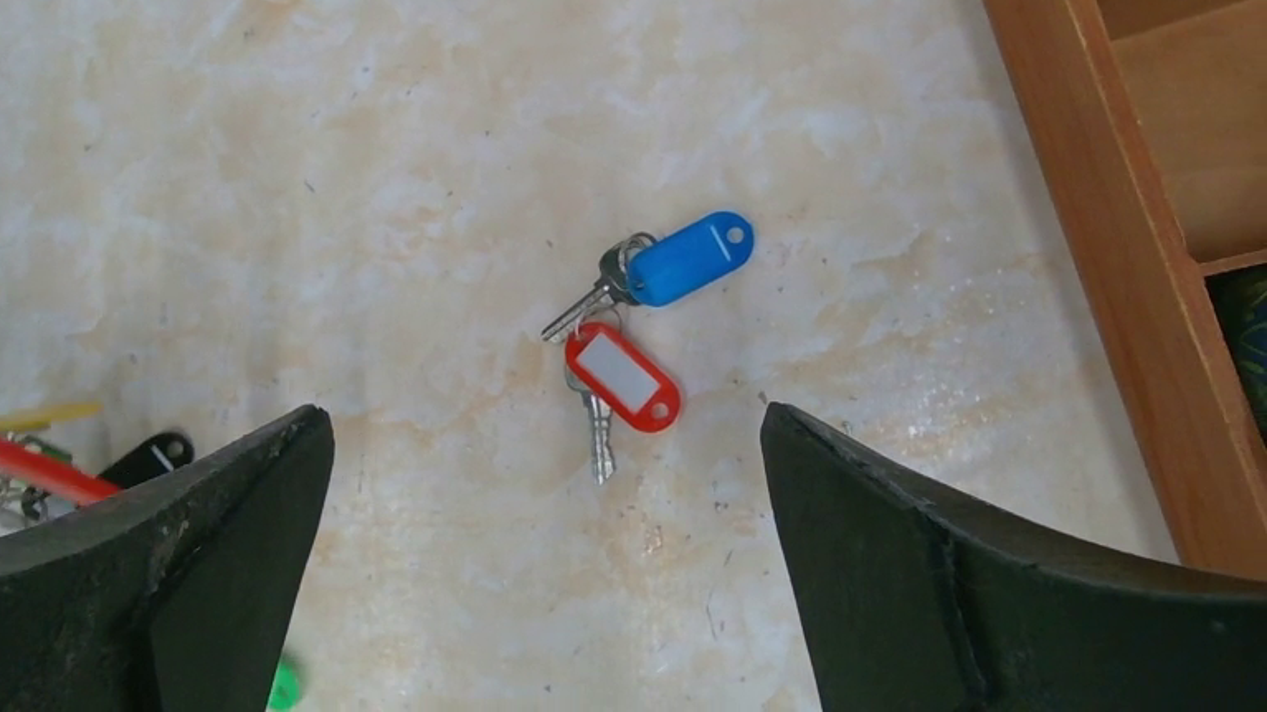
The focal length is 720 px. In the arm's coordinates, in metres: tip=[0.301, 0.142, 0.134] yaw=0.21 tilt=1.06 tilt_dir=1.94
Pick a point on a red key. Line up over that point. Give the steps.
Red key: pixel (623, 377)
Where the gripper would land: (641, 430)
Error right in the picture ≈ -0.006 m
Error up in the picture ≈ 0.020 m
Picture right, in the arm's axes = (cos(yaw), sin(yaw)) = (cos(0.21), sin(0.21)) = (0.978, 0.208)
Picture up, in the arm's axes = (-sin(yaw), cos(yaw)) = (-0.208, 0.978)
Move = error right × picture right + error up × picture up = -0.006 × (0.978, 0.208) + 0.020 × (-0.208, 0.978) = (-0.010, 0.018) m
New position = tip + move = (0.301, 0.142) + (-0.010, 0.018) = (0.291, 0.160) m
Distance to move = √((-0.010)² + 0.018²) = 0.021 m
Lined up already (within 0.02 m)? 0.021 ≥ 0.02, so no
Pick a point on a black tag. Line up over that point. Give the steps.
Black tag: pixel (146, 456)
Where the gripper would land: (641, 430)
Error right in the picture ≈ -0.220 m
Error up in the picture ≈ -0.010 m
Picture right, in the arm's axes = (cos(yaw), sin(yaw)) = (cos(0.21), sin(0.21)) = (0.978, 0.208)
Picture up, in the arm's axes = (-sin(yaw), cos(yaw)) = (-0.208, 0.978)
Move = error right × picture right + error up × picture up = -0.220 × (0.978, 0.208) + (-0.010) × (-0.208, 0.978) = (-0.213, -0.056) m
New position = tip + move = (0.301, 0.142) + (-0.213, -0.056) = (0.088, 0.086) m
Distance to move = √((-0.213)² + (-0.056)²) = 0.220 m
Lined up already (within 0.02 m)? 0.220 ≥ 0.02, so no
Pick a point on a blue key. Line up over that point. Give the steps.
Blue key: pixel (688, 258)
Where the gripper would land: (641, 430)
Error right in the picture ≈ 0.019 m
Error up in the picture ≈ 0.061 m
Picture right, in the arm's axes = (cos(yaw), sin(yaw)) = (cos(0.21), sin(0.21)) = (0.978, 0.208)
Picture up, in the arm's axes = (-sin(yaw), cos(yaw)) = (-0.208, 0.978)
Move = error right × picture right + error up × picture up = 0.019 × (0.978, 0.208) + 0.061 × (-0.208, 0.978) = (0.006, 0.064) m
New position = tip + move = (0.301, 0.142) + (0.006, 0.064) = (0.307, 0.206) m
Distance to move = √(0.006² + 0.064²) = 0.064 m
Lined up already (within 0.02 m)? 0.064 ≥ 0.02, so no
